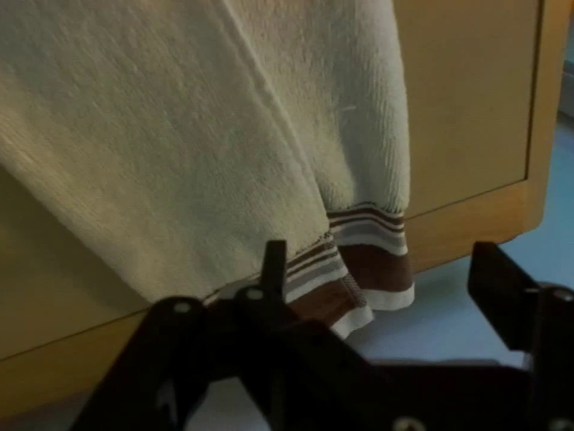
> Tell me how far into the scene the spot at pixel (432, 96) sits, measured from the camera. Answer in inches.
8.7 in.
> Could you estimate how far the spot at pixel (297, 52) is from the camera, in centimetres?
19.4 cm.
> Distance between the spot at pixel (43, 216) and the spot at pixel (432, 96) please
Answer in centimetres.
19.9 cm.
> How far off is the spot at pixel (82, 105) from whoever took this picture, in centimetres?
17.7 cm.
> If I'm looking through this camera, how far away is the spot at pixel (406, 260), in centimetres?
26.3 cm.
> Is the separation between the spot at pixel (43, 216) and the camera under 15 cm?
No.
